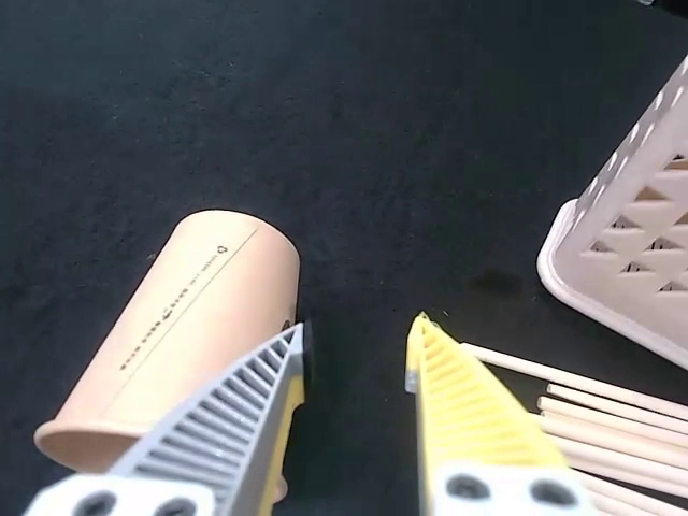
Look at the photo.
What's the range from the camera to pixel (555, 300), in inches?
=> 9 inches.
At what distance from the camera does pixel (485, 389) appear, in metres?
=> 0.10 metres.
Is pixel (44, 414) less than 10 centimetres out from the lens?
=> No.
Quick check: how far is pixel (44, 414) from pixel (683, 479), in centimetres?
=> 25 centimetres.
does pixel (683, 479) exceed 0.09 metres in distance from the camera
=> Yes.
